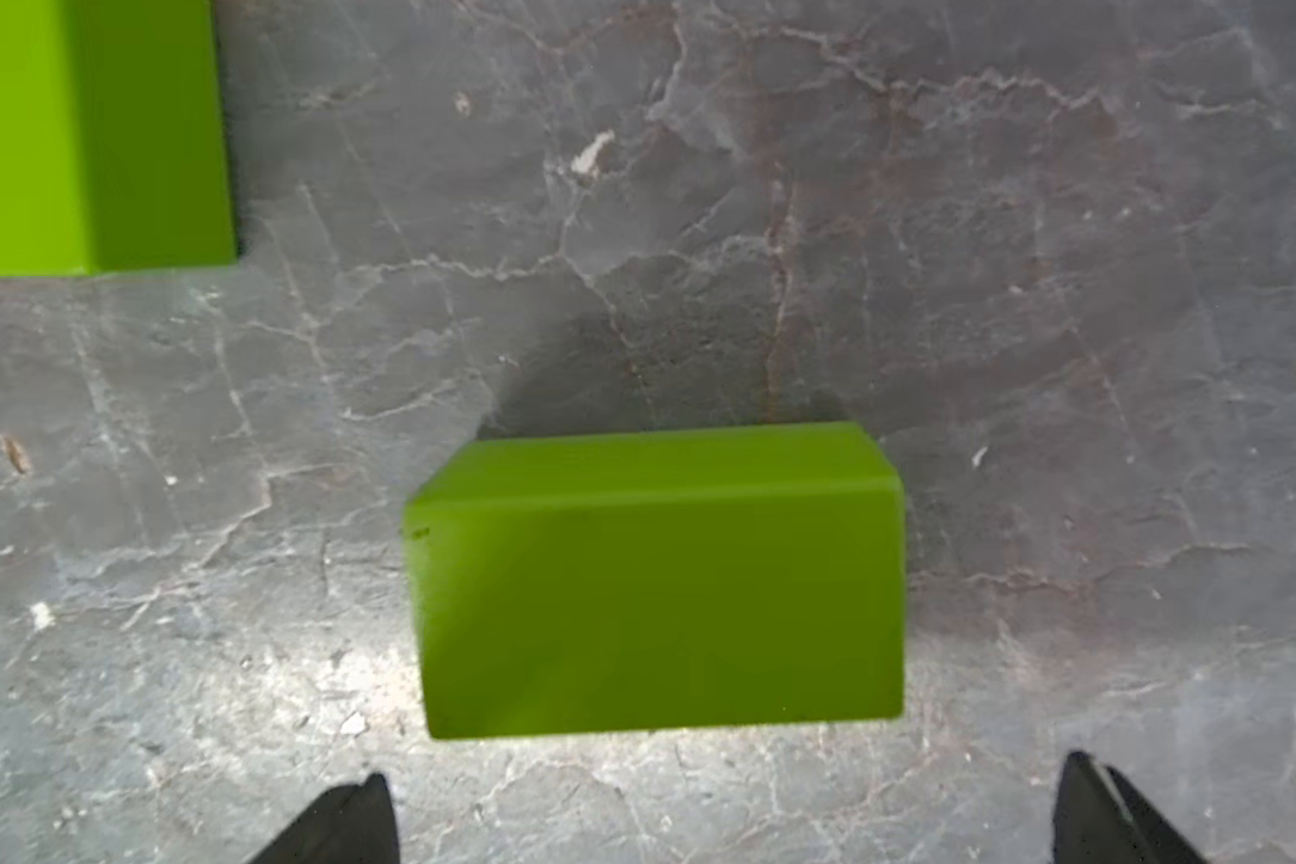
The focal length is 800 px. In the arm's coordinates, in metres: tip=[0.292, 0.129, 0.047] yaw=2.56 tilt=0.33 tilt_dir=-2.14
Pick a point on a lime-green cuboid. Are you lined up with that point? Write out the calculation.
Lime-green cuboid: pixel (648, 578)
Going straight down, the gripper lands at: (731, 688)
Gap right in the picture ≈ -0.011 m
Gap up in the picture ≈ 0.030 m
Picture right, in the arm's axes = (cos(yaw), sin(yaw)) = (cos(2.56), sin(2.56)) = (-0.836, 0.549)
Picture up, in the arm's axes = (-sin(yaw), cos(yaw)) = (-0.549, -0.836)
Move = gap right × picture right + gap up × picture up = -0.011 × (-0.836, 0.549) + 0.030 × (-0.549, -0.836) = (-0.007, -0.031) m
Target = tip + move = (0.292, 0.129) + (-0.007, -0.031) = (0.285, 0.098) m
Length of the move = √((-0.007)² + (-0.031)²) = 0.032 m
Lined up (within 0.02 m)? 0.032 ≥ 0.02, so no
